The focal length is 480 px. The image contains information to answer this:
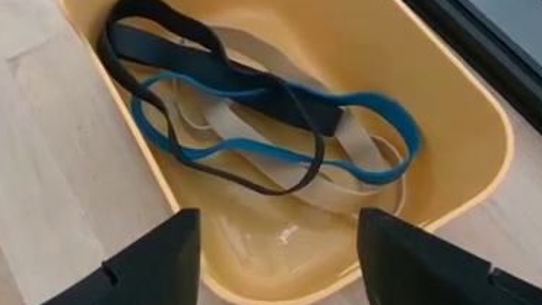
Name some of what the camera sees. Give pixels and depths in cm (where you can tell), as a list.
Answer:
- tan band (348, 178)
- black band (157, 45)
- bin (449, 99): 22.6 cm
- blue band (355, 113)

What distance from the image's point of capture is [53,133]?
0.895 feet

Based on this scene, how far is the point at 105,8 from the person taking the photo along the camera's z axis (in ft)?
0.824

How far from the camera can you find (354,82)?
0.917ft

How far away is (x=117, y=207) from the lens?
256 mm

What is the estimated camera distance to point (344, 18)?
0.265m

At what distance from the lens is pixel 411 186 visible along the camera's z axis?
0.253 meters

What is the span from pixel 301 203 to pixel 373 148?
4.9 centimetres

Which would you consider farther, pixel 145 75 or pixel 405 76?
pixel 145 75

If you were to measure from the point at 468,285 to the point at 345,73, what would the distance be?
8.80 inches

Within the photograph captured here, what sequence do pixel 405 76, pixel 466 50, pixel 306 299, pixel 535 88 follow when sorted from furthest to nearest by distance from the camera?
pixel 466 50
pixel 535 88
pixel 405 76
pixel 306 299

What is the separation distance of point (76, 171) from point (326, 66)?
0.161 m

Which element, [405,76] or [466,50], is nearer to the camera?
[405,76]

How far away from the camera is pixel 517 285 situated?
7.2 centimetres

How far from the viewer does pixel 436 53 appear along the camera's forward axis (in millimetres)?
220

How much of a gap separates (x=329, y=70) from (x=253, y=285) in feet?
0.445

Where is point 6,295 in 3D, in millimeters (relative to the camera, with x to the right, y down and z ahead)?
(-135, 73, 231)

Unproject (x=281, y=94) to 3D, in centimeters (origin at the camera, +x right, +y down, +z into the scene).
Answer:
(0.5, -3.2, 26.1)
